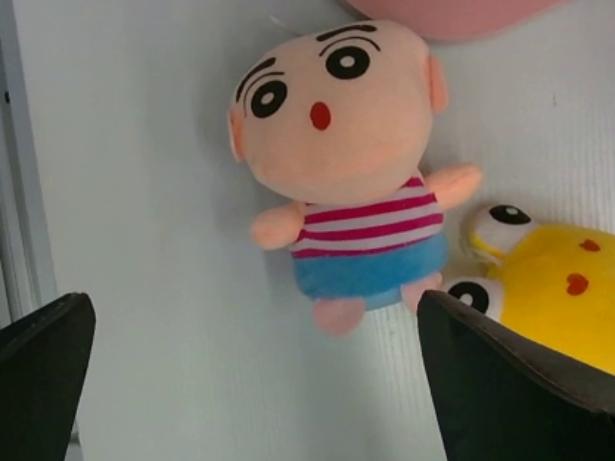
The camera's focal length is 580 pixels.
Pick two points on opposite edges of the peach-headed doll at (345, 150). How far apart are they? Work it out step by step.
True size ≈ 15.7 cm
Edges: (302, 37), (404, 302)
Size in the image = √((404 - 302)² + (302 - 37)²) = 284 px
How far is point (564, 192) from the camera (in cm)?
36.0
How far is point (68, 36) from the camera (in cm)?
40.4
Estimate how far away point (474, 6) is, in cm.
33.9
